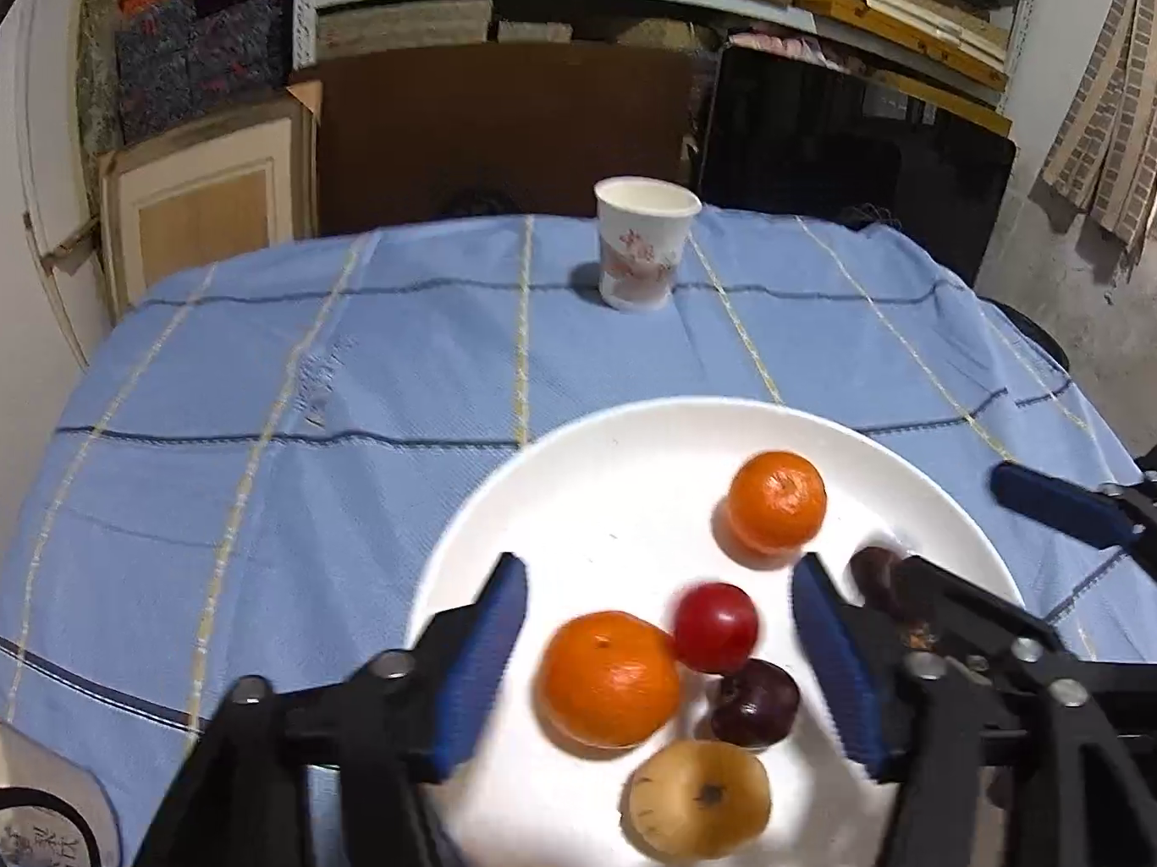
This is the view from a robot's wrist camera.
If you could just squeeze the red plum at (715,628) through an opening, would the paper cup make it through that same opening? no
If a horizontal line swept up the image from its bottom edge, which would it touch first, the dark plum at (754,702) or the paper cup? the dark plum
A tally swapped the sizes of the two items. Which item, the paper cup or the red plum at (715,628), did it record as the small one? the paper cup
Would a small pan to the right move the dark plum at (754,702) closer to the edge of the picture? no
